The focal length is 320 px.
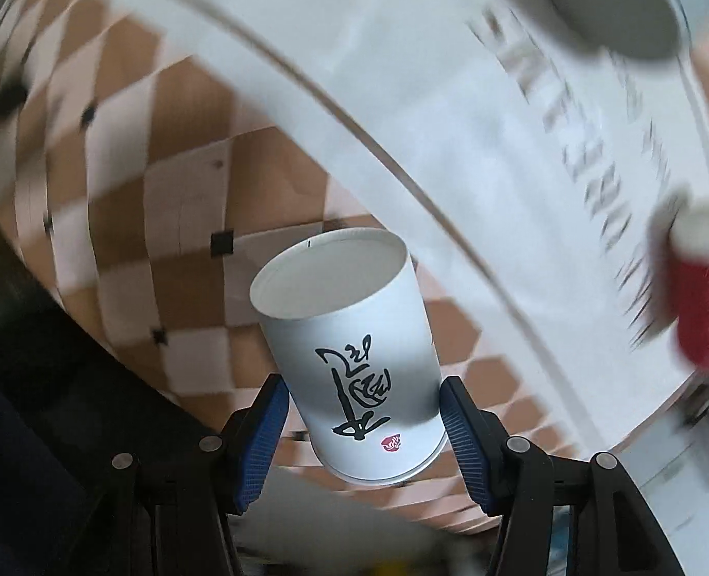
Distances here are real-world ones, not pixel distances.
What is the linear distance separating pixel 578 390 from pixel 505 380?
92 millimetres

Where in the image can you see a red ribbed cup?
[708, 305]

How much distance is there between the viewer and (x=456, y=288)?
0.596 feet

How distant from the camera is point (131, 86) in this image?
0.401 ft

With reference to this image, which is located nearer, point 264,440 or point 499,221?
point 264,440

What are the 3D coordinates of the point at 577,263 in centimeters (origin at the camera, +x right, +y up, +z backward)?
(14.8, 1.8, -17.2)

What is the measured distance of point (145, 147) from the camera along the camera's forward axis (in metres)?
0.141

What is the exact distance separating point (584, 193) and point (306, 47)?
178 mm

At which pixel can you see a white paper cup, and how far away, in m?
[353, 362], 0.091 m

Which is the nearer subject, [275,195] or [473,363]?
[275,195]

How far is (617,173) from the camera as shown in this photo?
0.469ft

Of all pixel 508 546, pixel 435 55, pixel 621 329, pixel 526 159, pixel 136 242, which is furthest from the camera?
pixel 621 329

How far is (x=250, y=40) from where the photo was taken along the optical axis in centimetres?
11.9

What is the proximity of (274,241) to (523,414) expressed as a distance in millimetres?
247

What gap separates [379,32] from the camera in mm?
119

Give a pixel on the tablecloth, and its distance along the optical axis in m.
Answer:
[417,79], 0.130 m

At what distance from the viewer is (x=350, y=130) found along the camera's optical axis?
0.143 meters

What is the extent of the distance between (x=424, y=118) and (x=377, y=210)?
5.5cm

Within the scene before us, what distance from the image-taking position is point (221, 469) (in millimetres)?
67

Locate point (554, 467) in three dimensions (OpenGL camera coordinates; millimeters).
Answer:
(53, -47, -62)
